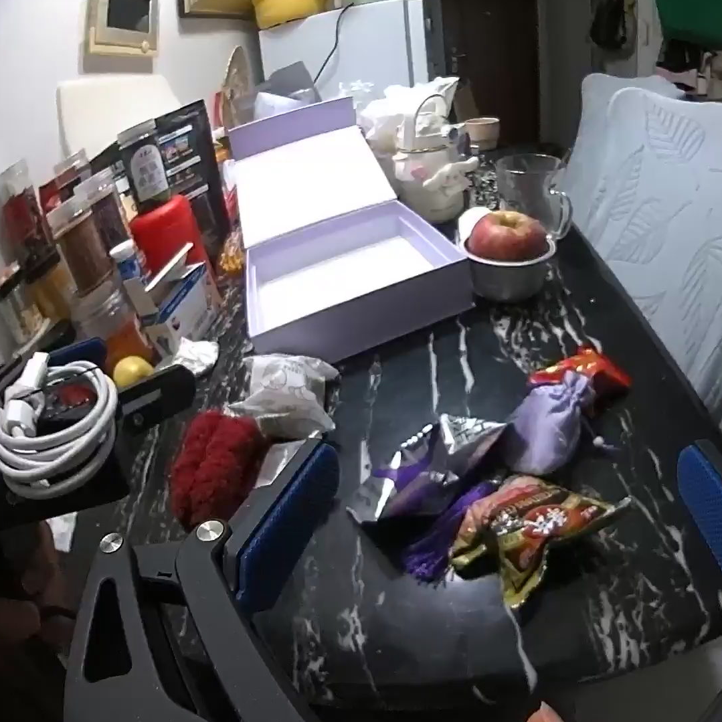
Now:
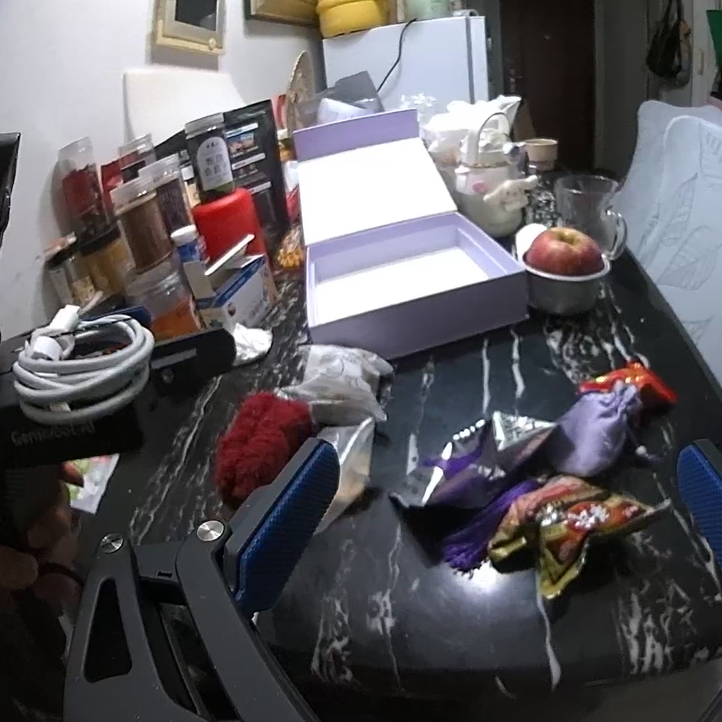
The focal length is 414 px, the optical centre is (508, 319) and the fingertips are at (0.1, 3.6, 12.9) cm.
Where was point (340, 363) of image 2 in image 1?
[283, 373]
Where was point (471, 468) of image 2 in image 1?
[423, 475]
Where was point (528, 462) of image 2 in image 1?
[481, 464]
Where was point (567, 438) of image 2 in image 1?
[519, 436]
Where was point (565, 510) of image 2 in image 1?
[521, 517]
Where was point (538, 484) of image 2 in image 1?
[493, 487]
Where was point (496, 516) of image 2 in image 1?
[454, 523]
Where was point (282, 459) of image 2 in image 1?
[235, 481]
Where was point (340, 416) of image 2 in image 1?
[290, 428]
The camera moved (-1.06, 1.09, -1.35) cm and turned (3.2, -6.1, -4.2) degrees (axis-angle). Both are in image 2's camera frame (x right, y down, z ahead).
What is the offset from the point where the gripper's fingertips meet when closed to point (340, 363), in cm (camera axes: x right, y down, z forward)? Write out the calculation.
Same point in image 1: (283, 373)
Lens distortion: too large to triangulate
Estimated depth ≈ 30.0 cm
Right of the camera ≈ -12.9 cm
Down from the camera ≈ 3.3 cm
Offset = (right, down, depth) - fingertips = (-12.9, 3.3, 30.0) - (0.1, 3.6, 12.9) = (-13.0, -0.3, 17.1) cm
Between the fingers? no
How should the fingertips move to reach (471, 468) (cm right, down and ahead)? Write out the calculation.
Same point in image 1: (423, 475)
Lens distortion: too large to triangulate
Estimated depth ≈ 24.1 cm
Right of the camera ≈ -2.3 cm
Down from the camera ≈ 9.1 cm
Offset = (right, down, depth) - fingertips = (-2.3, 9.1, 24.1) - (0.1, 3.6, 12.9) = (-2.4, 5.5, 11.2) cm
Between the fingers? no
